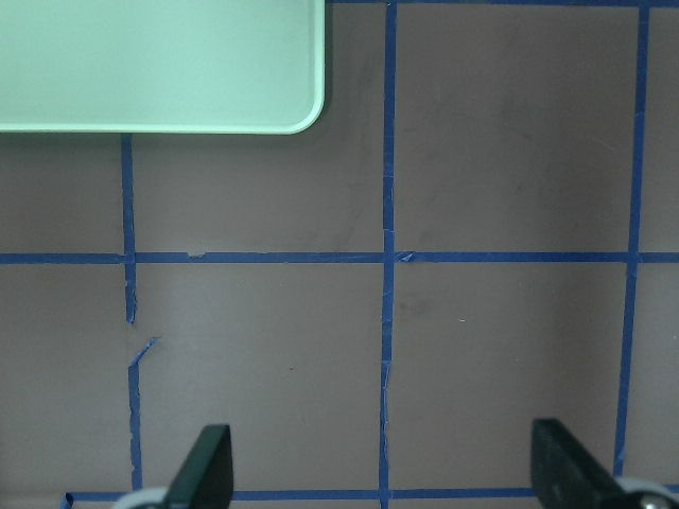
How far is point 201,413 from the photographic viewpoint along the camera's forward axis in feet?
1.55

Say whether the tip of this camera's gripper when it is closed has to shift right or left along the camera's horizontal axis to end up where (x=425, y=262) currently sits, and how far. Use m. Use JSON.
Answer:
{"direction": "right", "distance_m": 0.068}

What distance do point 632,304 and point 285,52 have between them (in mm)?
404

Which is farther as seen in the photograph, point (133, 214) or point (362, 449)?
point (362, 449)

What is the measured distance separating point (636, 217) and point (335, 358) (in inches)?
12.38

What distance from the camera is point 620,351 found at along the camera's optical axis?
1.569 ft

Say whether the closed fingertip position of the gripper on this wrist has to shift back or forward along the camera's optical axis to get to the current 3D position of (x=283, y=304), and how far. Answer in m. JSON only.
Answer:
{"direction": "forward", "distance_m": 0.304}

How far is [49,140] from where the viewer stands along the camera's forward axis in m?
0.44

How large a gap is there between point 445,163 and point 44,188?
0.37m

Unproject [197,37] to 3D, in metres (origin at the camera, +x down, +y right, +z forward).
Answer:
(-0.194, -0.127, 0.436)

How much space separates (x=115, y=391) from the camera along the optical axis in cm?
46.8

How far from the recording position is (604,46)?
447 millimetres

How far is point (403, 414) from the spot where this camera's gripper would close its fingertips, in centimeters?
33.6

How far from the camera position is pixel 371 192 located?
0.46m

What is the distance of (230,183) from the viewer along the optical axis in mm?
451

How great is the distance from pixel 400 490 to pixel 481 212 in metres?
0.28

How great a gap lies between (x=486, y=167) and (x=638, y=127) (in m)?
0.15

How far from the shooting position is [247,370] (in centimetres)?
47.0

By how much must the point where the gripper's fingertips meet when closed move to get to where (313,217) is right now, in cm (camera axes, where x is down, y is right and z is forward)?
(-9.3, -3.8, 29.6)

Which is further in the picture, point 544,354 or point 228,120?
point 544,354

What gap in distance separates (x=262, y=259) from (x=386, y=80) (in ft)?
0.65

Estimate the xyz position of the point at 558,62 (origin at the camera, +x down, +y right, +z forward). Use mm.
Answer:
(-177, 199, 448)

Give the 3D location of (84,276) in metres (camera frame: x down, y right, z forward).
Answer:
(0.019, -0.238, 0.456)

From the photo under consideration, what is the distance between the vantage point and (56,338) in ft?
1.51
